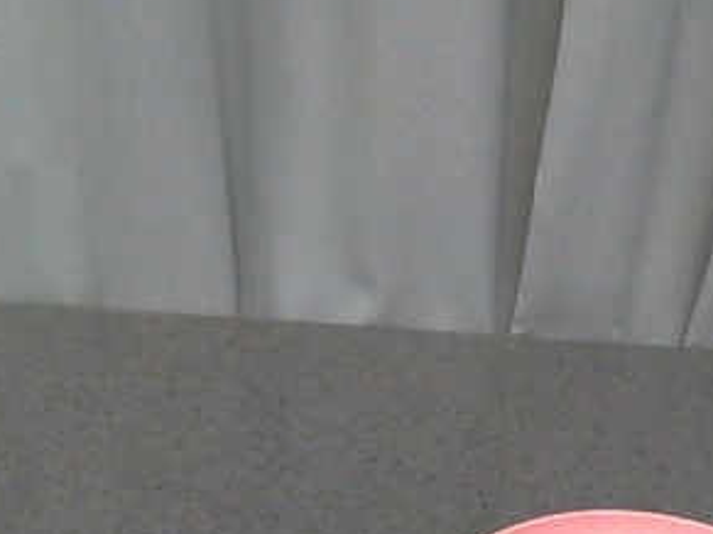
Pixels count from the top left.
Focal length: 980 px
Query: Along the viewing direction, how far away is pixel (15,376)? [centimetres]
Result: Approx. 65.6 cm
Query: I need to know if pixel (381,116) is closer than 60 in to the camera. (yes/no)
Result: Yes
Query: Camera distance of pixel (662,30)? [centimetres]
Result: Approx. 59.9 cm
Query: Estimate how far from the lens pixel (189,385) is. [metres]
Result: Approx. 0.648 m
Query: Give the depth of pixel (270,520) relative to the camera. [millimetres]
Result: Approx. 522 mm
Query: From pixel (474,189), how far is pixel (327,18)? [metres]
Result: Approx. 0.142 m
